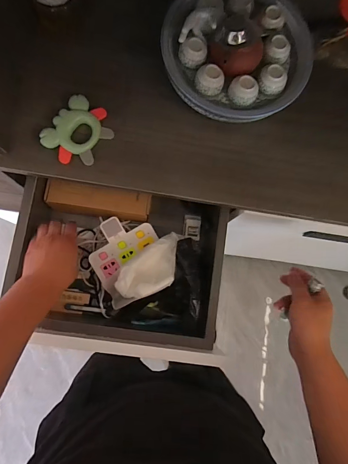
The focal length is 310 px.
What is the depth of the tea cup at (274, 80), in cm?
47.9
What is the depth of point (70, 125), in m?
0.481
